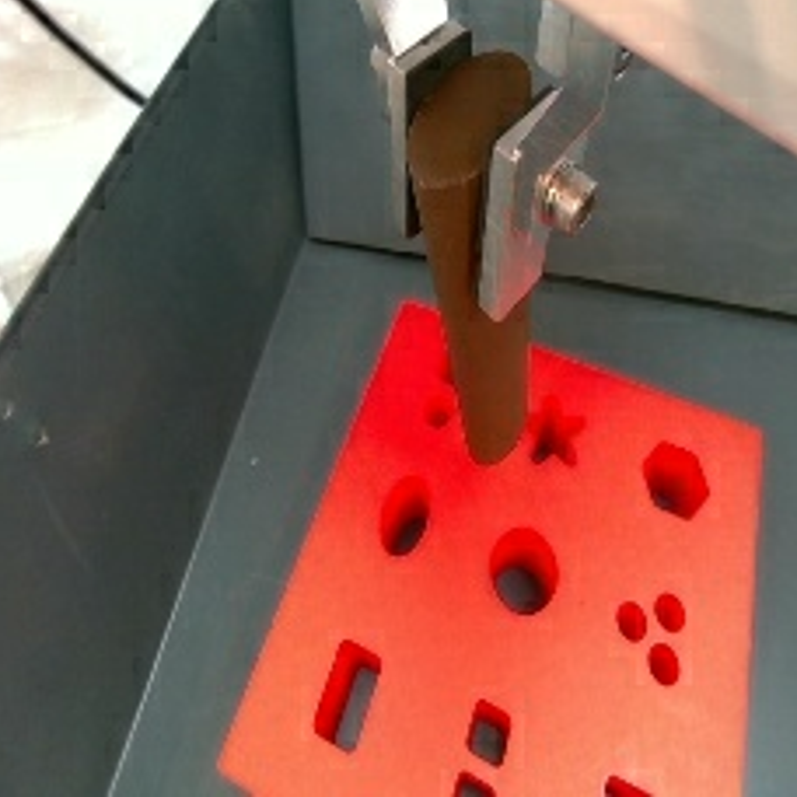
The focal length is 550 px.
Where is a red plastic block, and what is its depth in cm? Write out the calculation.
Location: (568, 616)
Edges: (310, 542), (746, 693)
Apparent span = √((746 − 310)² + (693 − 542)²) = 461 px
Physical span ≈ 22.7 cm
Distance from the camera = focal length × physical span / apparent span = 550 × 22.7 / 461 = 27.1 cm
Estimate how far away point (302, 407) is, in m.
0.404
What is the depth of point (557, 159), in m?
0.110
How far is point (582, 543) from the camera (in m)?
0.295
